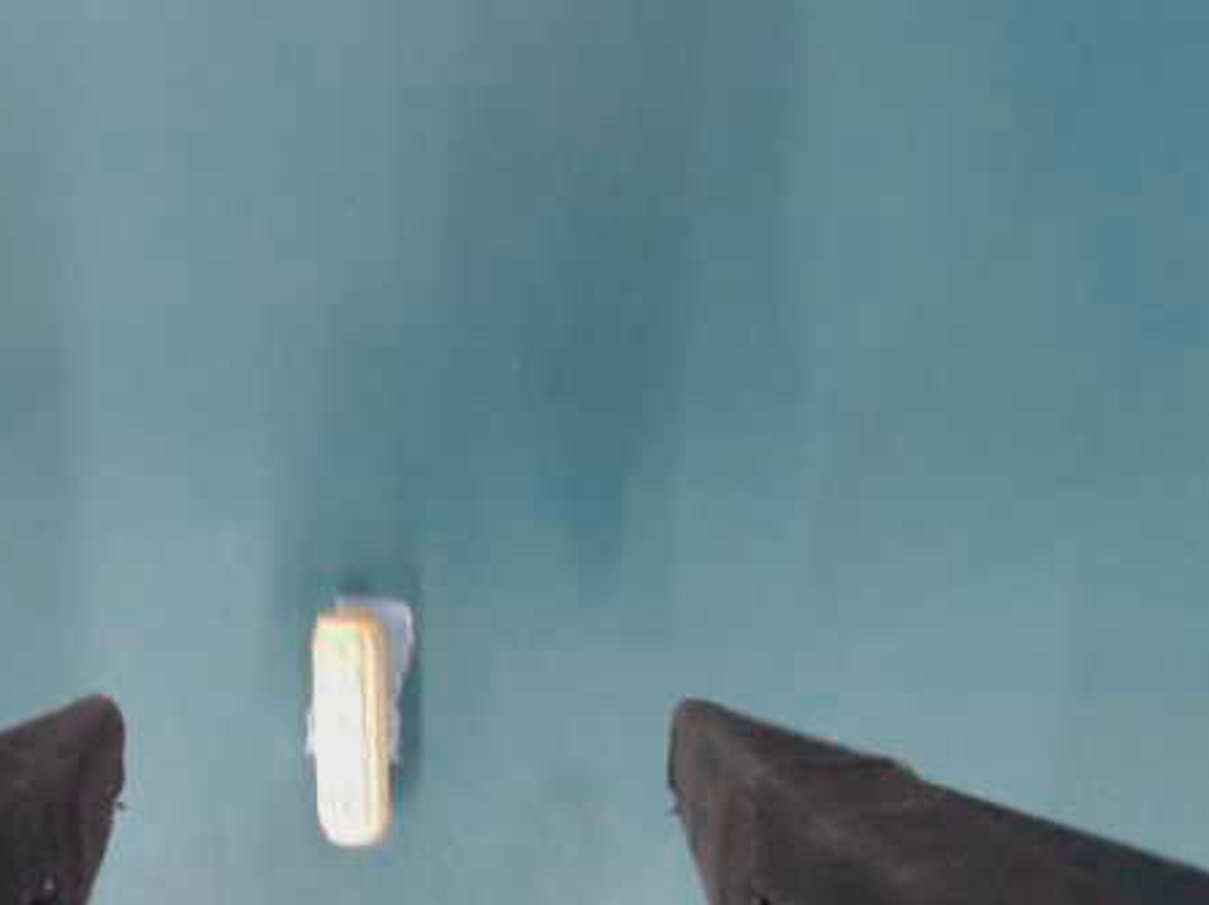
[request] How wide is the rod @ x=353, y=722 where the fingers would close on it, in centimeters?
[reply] roughly 1.0 cm
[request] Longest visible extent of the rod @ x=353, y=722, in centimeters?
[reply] roughly 2.7 cm
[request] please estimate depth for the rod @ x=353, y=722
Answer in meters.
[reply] roughly 0.184 m
